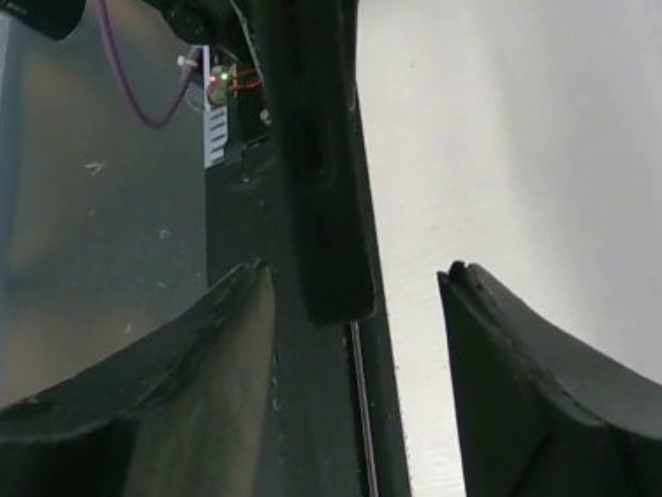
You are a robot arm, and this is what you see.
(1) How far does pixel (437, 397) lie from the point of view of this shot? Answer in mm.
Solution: Looks like 447 mm.
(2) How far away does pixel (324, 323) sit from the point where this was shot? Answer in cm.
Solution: 12.3 cm, roughly.
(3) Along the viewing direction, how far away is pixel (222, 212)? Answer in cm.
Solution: Pixel (222, 212) sits about 59.4 cm away.
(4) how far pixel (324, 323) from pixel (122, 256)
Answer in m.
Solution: The distance is about 0.566 m.
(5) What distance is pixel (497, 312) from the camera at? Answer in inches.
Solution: 4.3 in or so.
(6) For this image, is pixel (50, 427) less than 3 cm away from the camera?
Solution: No
